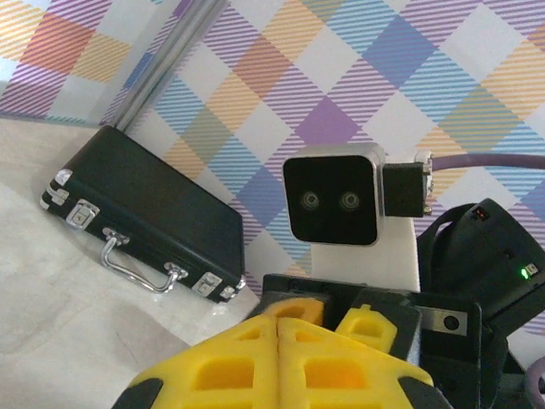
the large black case near (147, 210) camera depth:
52.5 cm
which nearer pixel (84, 359) or pixel (461, 48):
Pixel (84, 359)
estimated 3D distance, the large black case near (147, 210) to pixel (200, 364):
48.4 cm
estimated depth of pixel (193, 381):
6.6 cm
farther target (pixel (134, 256), pixel (34, 399)):
Pixel (134, 256)
